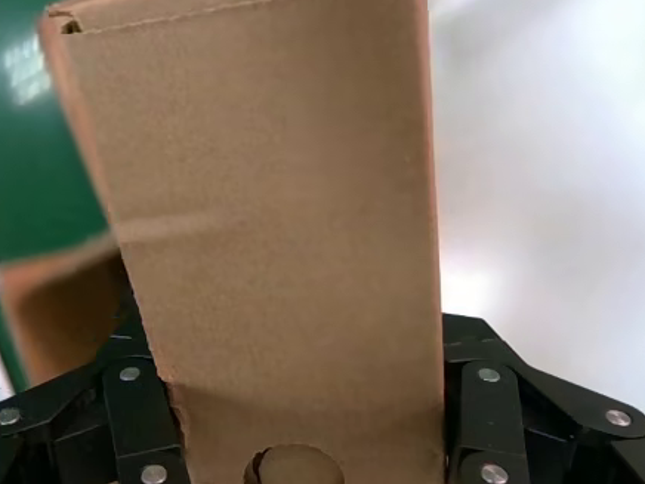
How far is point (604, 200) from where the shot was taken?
1.864 feet

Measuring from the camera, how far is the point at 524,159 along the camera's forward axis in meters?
0.573

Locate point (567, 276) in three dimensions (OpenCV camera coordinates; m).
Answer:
(0.210, 0.031, 0.583)

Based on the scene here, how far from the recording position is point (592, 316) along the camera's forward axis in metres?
0.585

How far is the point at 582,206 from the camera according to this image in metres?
0.572

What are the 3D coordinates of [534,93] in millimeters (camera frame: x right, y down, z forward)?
(174, -122, 563)

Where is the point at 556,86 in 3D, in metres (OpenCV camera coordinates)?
(0.190, -0.127, 0.559)

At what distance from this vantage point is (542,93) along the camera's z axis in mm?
562

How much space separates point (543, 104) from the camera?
1.849 feet

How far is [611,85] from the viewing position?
1.809 feet

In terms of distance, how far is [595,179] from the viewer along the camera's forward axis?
566 mm

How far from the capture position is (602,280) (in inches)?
22.78
